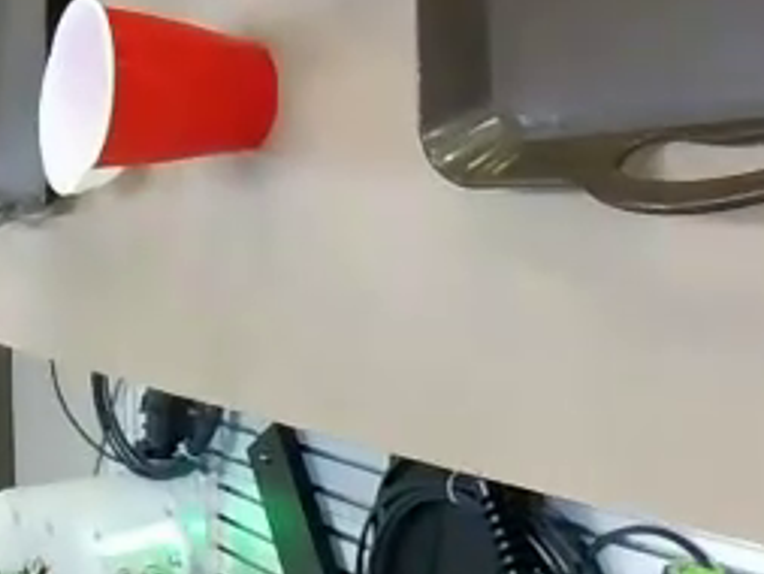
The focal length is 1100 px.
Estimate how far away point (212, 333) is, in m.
0.68
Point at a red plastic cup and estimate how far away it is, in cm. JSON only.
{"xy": [140, 86], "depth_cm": 54.4}
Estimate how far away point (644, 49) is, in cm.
37.8
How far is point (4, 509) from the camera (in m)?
0.97
